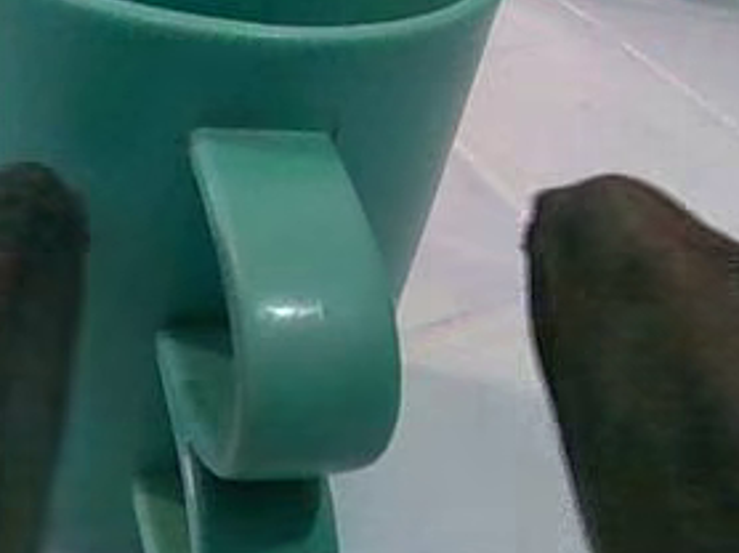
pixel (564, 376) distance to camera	0.099m.
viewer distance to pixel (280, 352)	0.092m.
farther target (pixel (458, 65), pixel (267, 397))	Pixel (458, 65).
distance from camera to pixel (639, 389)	0.080m.
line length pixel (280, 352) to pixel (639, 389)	0.030m.
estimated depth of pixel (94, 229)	0.113m.
